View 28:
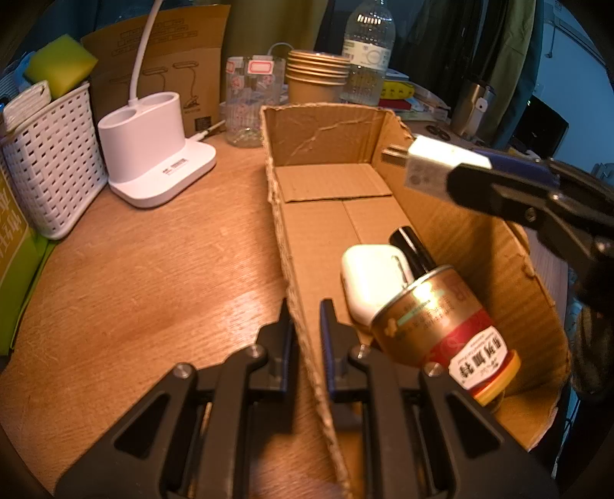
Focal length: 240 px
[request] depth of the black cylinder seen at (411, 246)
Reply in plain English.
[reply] The distance between the lens and the black cylinder seen at (411, 246) is 5.9 inches.
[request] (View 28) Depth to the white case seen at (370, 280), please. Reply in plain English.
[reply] From the lens, the white case seen at (370, 280) is about 5.0 inches away.
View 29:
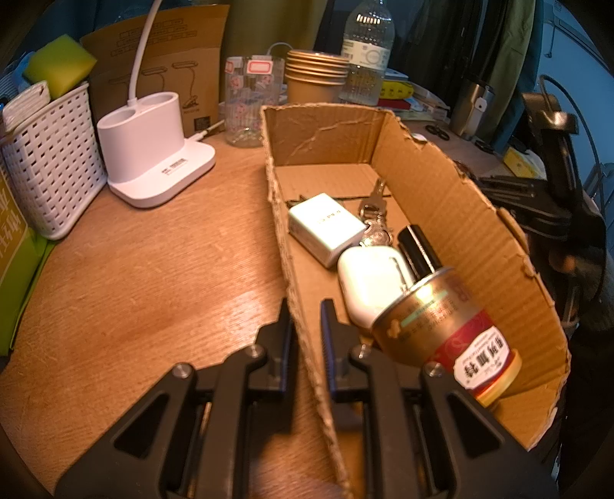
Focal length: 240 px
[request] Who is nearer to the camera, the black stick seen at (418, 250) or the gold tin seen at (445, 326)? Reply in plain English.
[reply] Between the gold tin seen at (445, 326) and the black stick seen at (418, 250), the nearer to the camera turns out to be the gold tin.
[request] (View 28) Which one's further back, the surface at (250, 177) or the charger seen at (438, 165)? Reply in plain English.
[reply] Measured from the camera, the farther of the surface at (250, 177) and the charger seen at (438, 165) is the surface at (250, 177).
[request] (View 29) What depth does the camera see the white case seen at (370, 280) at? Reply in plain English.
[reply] The white case seen at (370, 280) has a depth from the camera of 5.0 inches.
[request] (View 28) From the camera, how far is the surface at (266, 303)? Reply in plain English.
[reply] The camera depth at the surface at (266, 303) is 5.3 inches.
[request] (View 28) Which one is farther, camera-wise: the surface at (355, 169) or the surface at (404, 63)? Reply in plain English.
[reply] Comparing the surface at (355, 169) with the surface at (404, 63), the object at greater depth is the surface at (404, 63).
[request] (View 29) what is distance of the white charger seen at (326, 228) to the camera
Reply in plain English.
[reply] The range from the camera to the white charger seen at (326, 228) is 5.7 inches.
